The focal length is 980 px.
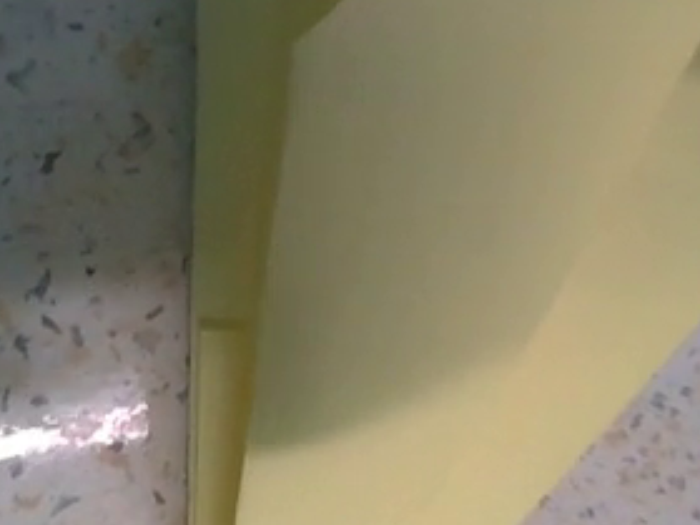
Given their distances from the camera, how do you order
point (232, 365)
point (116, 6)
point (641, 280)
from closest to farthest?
point (116, 6) → point (232, 365) → point (641, 280)

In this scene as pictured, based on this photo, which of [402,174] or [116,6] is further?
[402,174]

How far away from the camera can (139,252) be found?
0.371 ft

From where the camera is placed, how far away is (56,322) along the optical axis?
0.111 meters

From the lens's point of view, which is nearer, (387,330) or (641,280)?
(387,330)

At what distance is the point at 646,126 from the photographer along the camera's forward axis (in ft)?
0.462

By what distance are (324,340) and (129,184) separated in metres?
0.033

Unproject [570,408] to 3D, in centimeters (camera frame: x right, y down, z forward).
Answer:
(3.4, 2.2, 15.2)

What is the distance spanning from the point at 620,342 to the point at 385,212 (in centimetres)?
5.1

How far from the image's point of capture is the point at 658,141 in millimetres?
144

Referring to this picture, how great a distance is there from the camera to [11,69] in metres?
0.100

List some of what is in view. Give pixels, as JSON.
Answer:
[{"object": "plane", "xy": [498, 144]}]

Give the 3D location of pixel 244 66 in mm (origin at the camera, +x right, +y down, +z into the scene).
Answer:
(-12, -22, 111)

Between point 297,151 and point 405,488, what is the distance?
54 mm

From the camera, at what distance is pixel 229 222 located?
0.383 ft

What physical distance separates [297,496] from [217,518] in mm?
11

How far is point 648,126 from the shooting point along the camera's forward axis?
0.141 m

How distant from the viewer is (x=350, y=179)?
0.120m
